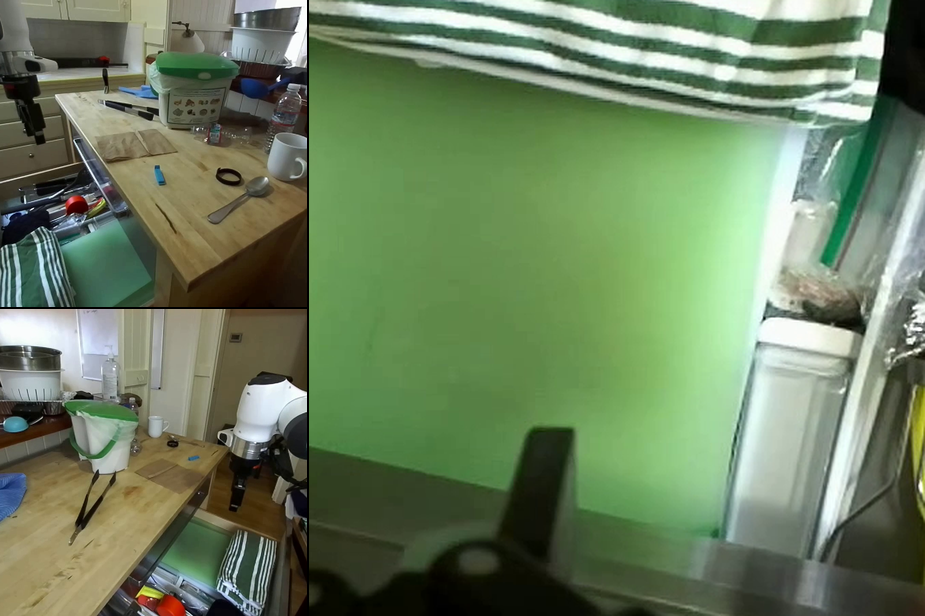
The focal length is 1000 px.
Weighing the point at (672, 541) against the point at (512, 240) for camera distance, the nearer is the point at (672, 541).
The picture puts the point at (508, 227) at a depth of 0.582m.
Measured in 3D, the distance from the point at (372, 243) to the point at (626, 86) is 0.198m.
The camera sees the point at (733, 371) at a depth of 0.594m.
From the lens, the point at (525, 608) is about 0.106m away.
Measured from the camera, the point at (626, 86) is 0.481m away.
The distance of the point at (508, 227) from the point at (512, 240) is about 0.007m.
